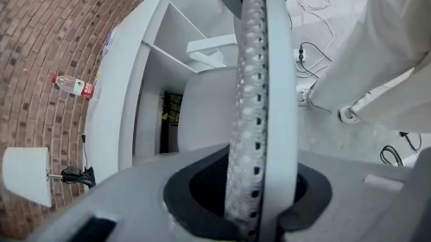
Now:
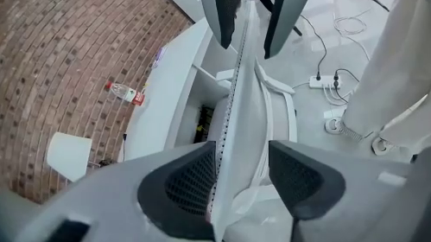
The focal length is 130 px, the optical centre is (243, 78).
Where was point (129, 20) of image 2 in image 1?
[77, 3]
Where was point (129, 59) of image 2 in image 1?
[78, 48]
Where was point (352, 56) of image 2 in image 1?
[316, 31]
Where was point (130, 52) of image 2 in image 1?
[79, 39]
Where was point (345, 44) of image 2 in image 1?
[309, 19]
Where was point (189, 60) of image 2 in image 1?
[138, 38]
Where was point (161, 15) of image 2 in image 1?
out of view
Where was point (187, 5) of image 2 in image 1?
out of view
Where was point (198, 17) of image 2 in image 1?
out of view
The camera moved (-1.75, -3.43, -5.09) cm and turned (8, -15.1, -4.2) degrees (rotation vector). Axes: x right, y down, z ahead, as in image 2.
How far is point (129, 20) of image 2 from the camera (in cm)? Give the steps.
Match in image 1: (77, 3)
Lens distortion: too large to triangulate
Estimated depth ≈ 87.3 cm
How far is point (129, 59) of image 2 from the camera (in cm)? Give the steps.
Match in image 1: (78, 48)
Lens distortion: too large to triangulate
Estimated depth ≈ 86.2 cm
